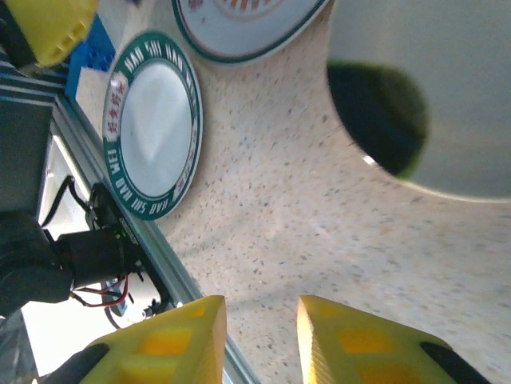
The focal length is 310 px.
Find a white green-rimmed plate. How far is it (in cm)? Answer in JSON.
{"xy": [153, 104], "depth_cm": 32.0}
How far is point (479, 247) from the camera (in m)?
0.147
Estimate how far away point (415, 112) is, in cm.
15.8
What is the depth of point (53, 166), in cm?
55.1
